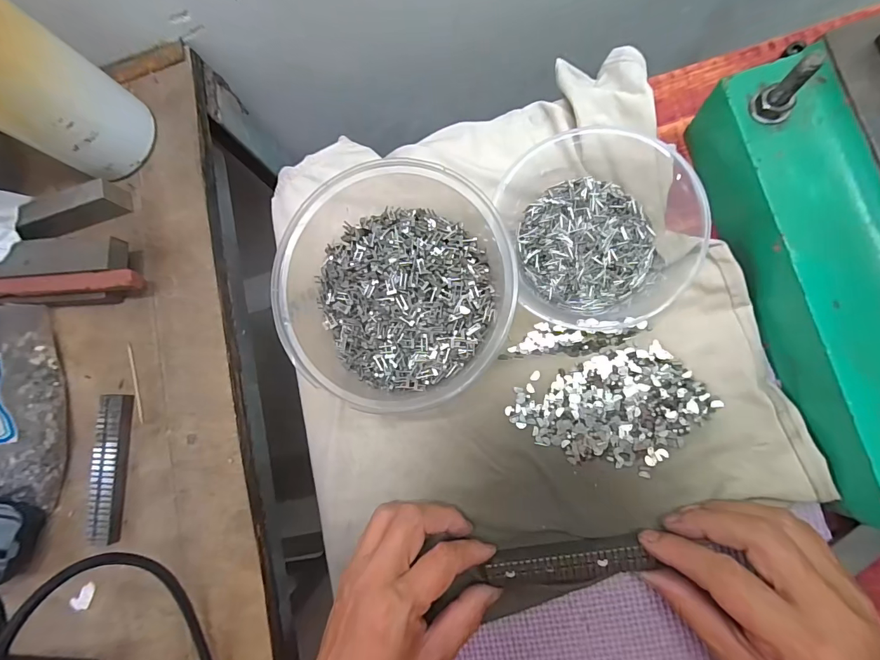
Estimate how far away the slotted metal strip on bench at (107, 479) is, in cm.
28.2
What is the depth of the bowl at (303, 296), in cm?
25.3
